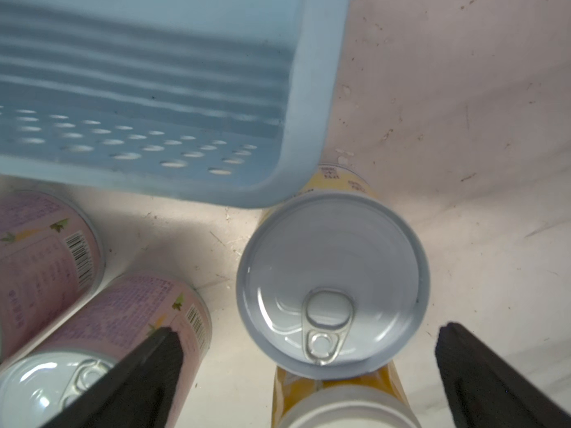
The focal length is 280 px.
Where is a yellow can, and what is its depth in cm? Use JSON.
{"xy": [361, 404], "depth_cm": 11.1}
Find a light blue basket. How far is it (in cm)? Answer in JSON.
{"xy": [120, 66], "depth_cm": 14.5}
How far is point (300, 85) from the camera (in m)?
0.071
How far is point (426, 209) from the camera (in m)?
0.168
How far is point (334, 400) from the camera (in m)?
0.114
